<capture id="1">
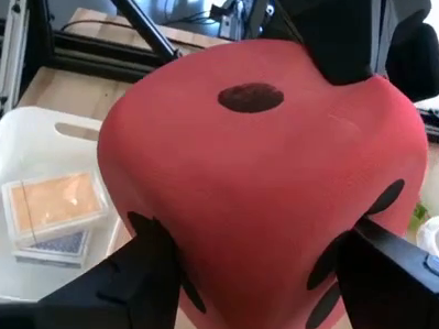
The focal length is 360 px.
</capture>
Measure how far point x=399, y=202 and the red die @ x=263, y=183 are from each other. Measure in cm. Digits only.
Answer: 4.4
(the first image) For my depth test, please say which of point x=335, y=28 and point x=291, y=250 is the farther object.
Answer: point x=335, y=28
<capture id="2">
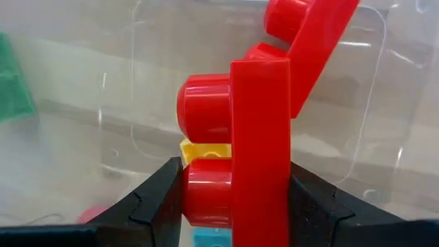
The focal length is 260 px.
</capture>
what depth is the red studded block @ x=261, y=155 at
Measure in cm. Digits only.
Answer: 8.4
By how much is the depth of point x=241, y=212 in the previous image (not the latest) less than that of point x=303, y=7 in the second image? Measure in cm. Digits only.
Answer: 5.1
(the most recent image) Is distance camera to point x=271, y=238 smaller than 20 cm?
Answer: Yep
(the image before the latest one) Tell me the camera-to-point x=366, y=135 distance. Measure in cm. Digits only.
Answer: 8.5
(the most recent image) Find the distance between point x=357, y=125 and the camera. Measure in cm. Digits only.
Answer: 16.7
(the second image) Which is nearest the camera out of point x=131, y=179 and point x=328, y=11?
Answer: point x=328, y=11
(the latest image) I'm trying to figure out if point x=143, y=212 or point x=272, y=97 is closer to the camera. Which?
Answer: point x=143, y=212
